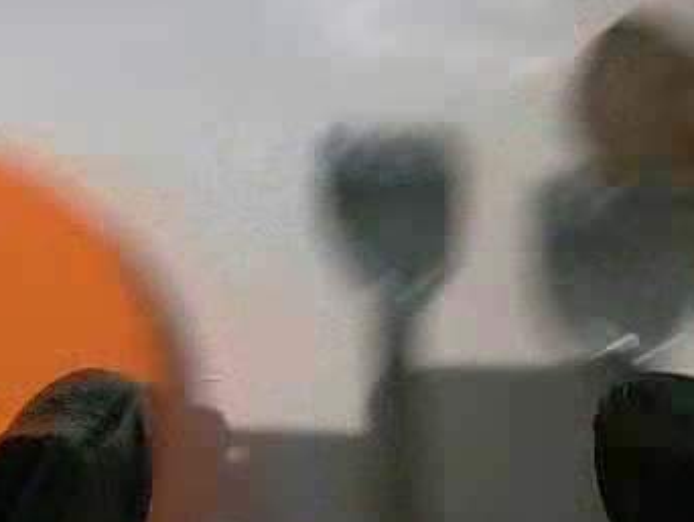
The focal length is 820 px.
<question>the camera and pixel 609,413 more than 2 inches apart? Reply YES or NO.</question>
<answer>YES.</answer>
<question>need distance pixel 680,175 to pixel 439,350
No need to be exact.</question>
<answer>Around 3 inches.</answer>
<question>Estimate depth: pixel 439,350. No need to be exact.</question>
<answer>Around 6 inches.</answer>
<question>how far away is pixel 680,175 from the camera in this shot
No need to be exact.</question>
<answer>Around 7 inches.</answer>
<question>Pixel 467,120 — depth? No need to be exact.</question>
<answer>Around 8 inches.</answer>
<question>Which one is closer up, pixel 360,397 or pixel 386,175?</question>
<answer>Pixel 360,397.</answer>
<question>I want to know how far pixel 266,445 is from the camera. No need to be exact.</question>
<answer>Around 5 inches.</answer>
